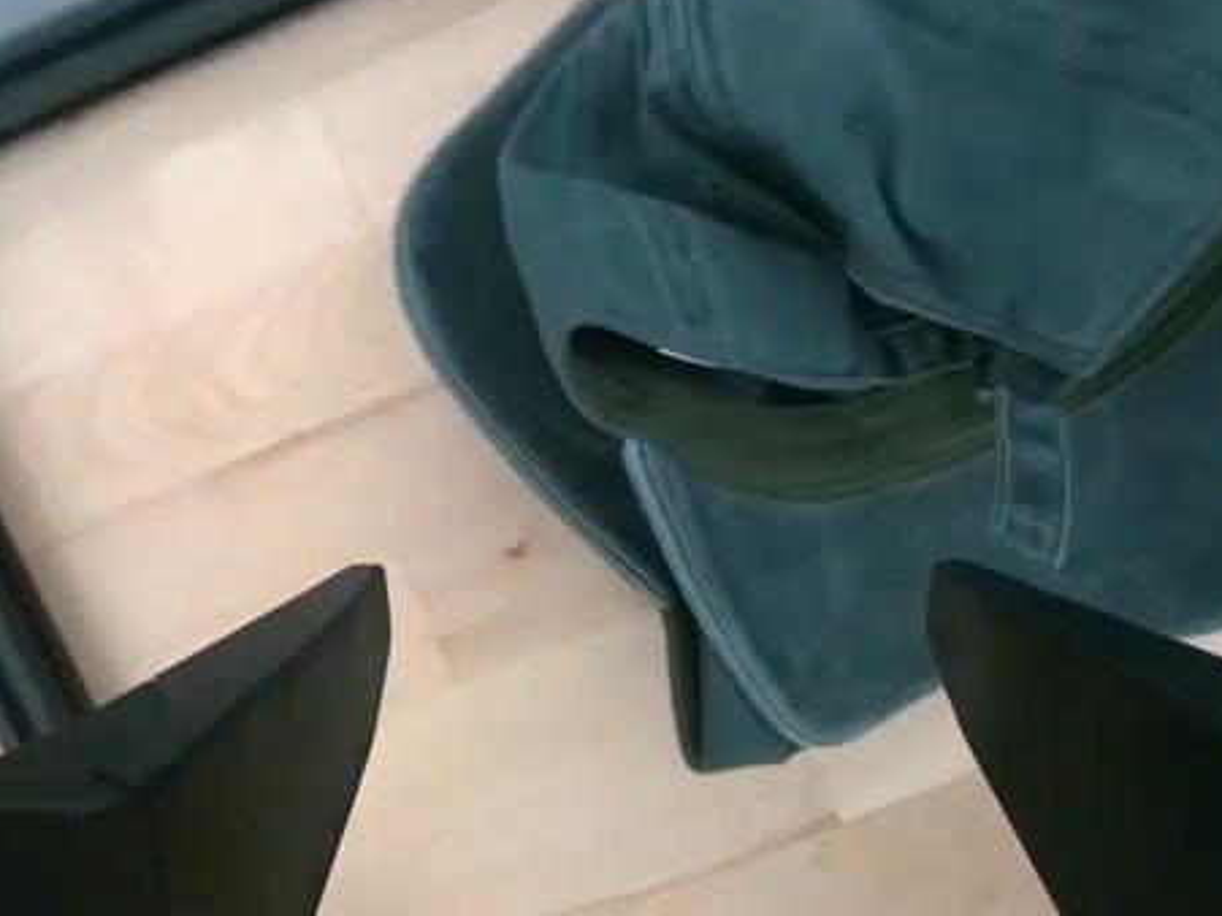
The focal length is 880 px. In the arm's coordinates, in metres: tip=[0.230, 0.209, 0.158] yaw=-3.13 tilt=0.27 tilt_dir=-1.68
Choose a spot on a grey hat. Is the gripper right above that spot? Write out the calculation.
Grey hat: pixel (871, 280)
Where the gripper would land: (586, 455)
Error right in the picture ≈ 0.063 m
Error up in the picture ≈ 0.046 m
Picture right, in the arm's axes = (cos(yaw), sin(yaw)) = (cos(-3.13), sin(-3.13)) = (-1.000, -0.012)
Picture up, in the arm's axes = (-sin(yaw), cos(yaw)) = (0.012, -1.000)
Move = error right × picture right + error up × picture up = 0.063 × (-1.000, -0.012) + 0.046 × (0.012, -1.000) = (-0.062, -0.047) m
Goal = tip + move = (0.230, 0.209) + (-0.062, -0.047) = (0.168, 0.162) m
Distance to move = √((-0.062)² + (-0.047)²) = 0.078 m
Lined up (within 0.02 m)? 0.078 ≥ 0.02, so no
